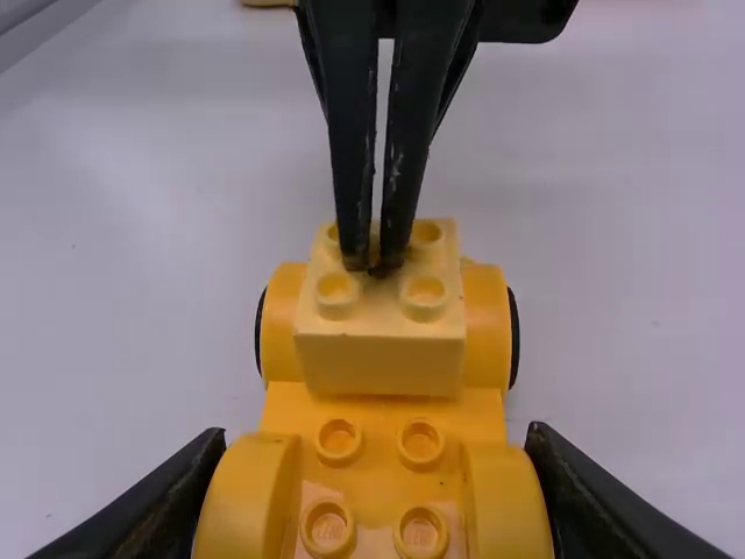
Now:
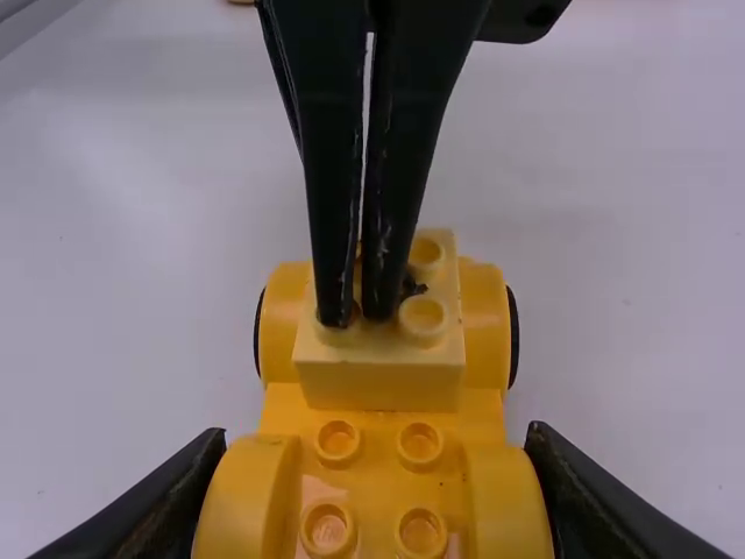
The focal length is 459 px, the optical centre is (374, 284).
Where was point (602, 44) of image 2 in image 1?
[611, 47]
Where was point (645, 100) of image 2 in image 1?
[654, 104]
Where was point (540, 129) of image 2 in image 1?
[546, 133]
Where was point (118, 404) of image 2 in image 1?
[120, 407]
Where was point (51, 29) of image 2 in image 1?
[64, 32]
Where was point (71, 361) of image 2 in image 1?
[75, 363]
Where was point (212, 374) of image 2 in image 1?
[213, 378]
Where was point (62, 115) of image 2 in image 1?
[72, 118]
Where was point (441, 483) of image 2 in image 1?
moved
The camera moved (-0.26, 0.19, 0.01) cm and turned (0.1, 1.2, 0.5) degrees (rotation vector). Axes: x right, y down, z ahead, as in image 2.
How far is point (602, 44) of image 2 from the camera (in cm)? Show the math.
In image 1: (611, 47)
Lens distortion: small
Corrected for the turn = (611, 47) rotated by (-0.1, -1.2, -0.5) degrees = (597, 48)
Disparity in x = 597 - 602 = -5 px, too small to triangulate
Depth by eye ≈ 27.0 cm
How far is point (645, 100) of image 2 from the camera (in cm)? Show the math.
In image 1: (654, 104)
Lens distortion: small
Corrected for the turn = (654, 104) rotated by (-0.1, -1.2, -0.5) degrees = (639, 105)
Disparity in x = 639 - 645 = -6 px, too small to triangulate
Depth by eye ≈ 22.3 cm
